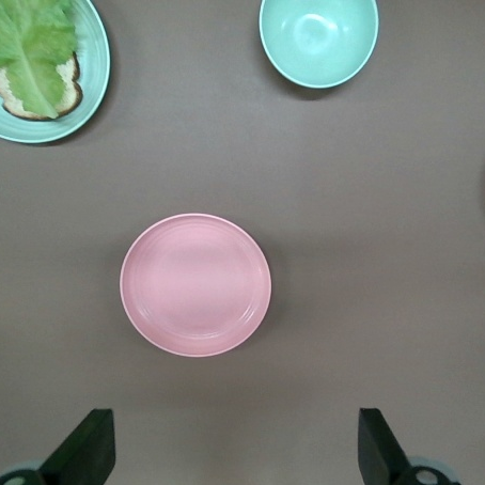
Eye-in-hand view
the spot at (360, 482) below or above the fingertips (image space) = below
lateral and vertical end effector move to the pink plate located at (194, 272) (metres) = left 0.084 and up 0.011
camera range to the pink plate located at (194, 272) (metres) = 0.565
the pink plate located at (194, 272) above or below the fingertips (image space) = above
